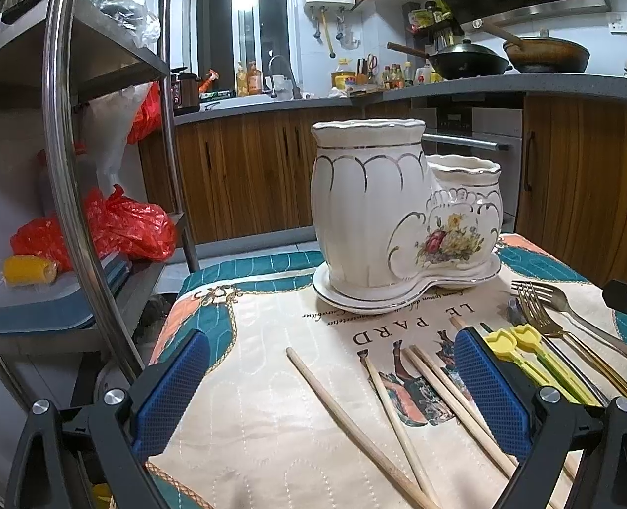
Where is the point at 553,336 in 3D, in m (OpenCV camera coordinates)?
(0.192, 0.068, 0.182)

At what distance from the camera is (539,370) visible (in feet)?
0.494

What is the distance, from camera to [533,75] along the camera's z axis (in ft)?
1.484

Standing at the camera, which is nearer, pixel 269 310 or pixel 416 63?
pixel 269 310

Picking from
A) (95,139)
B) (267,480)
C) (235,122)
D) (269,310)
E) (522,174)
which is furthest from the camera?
(235,122)

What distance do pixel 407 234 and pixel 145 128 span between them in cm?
132.1

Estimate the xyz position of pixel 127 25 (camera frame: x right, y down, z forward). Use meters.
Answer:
(-0.324, -0.383, 0.329)

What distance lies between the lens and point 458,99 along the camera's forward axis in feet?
2.611

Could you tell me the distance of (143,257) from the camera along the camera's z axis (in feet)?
1.617

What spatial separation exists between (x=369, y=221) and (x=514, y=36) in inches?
35.35

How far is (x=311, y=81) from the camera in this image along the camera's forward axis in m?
1.862

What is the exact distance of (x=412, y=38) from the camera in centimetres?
152.7

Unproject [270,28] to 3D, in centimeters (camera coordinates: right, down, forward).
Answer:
(-33.9, -165.7, 176.9)

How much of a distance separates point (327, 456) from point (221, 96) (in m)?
2.174

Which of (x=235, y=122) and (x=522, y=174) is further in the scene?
(x=235, y=122)

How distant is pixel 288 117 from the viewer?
1.441 metres

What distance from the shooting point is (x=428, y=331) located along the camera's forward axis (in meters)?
0.220

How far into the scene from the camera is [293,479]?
12.1 centimetres

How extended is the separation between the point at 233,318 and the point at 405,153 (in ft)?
0.627

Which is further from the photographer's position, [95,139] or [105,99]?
[95,139]

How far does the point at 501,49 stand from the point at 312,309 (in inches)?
61.93

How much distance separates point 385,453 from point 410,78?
2016 millimetres

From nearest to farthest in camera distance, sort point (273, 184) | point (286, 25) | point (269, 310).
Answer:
point (269, 310), point (273, 184), point (286, 25)
